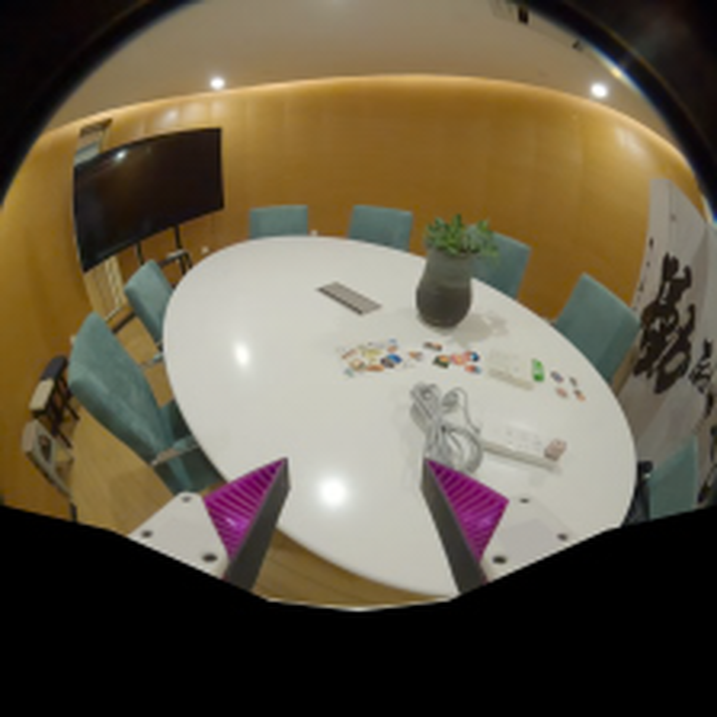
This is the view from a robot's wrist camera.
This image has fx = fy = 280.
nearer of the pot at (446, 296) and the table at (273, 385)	the table
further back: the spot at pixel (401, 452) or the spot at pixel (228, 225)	the spot at pixel (228, 225)
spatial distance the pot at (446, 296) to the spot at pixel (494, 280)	39.2 inches
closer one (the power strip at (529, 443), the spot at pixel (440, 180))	the power strip at (529, 443)
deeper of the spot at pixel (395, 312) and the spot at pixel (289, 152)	the spot at pixel (289, 152)
